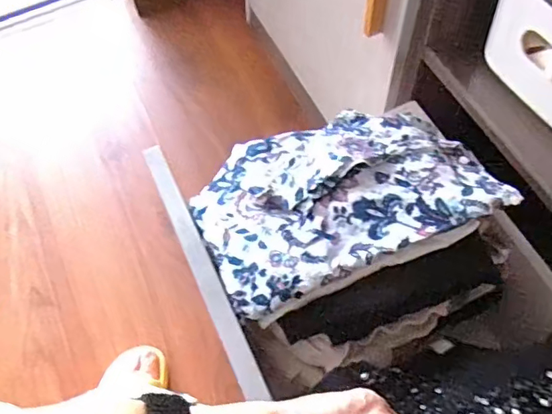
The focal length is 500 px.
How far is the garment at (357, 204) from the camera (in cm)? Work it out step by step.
Edges: (233, 309), (514, 187)
Real span ≈ 29.6 cm
Span in the image = √((514 − 233)² + (309 − 187)²) = 306 px
Distance from the camera = focal length × real span / span in the image = 500 × 29.6 / 306 = 48.4 cm
